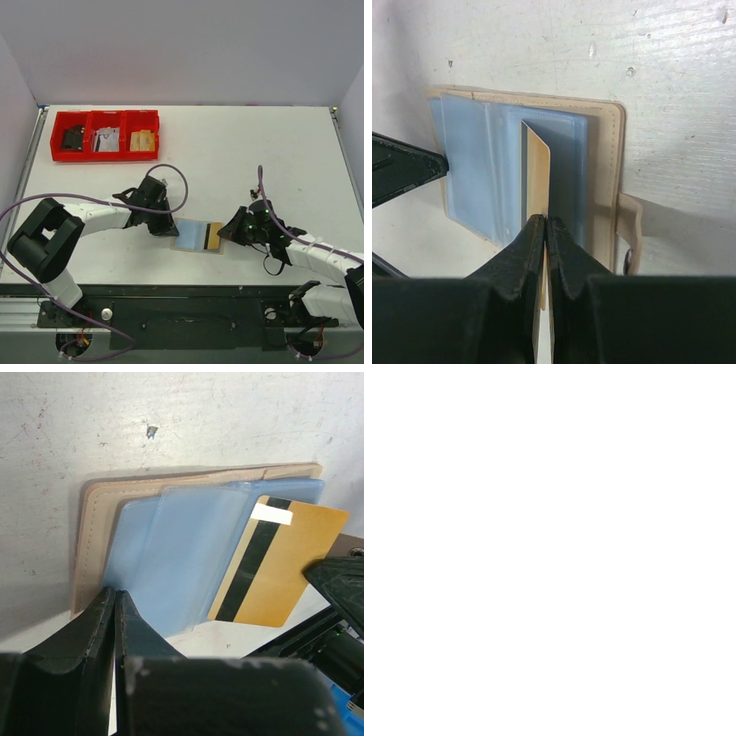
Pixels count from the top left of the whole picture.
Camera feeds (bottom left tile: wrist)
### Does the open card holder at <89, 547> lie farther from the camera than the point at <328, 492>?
No.

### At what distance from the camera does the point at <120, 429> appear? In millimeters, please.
112 mm.

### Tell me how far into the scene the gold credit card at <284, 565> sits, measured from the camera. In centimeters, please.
20 cm.

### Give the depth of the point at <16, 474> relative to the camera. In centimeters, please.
10 cm.

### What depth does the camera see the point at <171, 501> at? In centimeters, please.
14 cm.

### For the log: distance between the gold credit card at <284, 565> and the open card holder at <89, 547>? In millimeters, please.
124 mm.

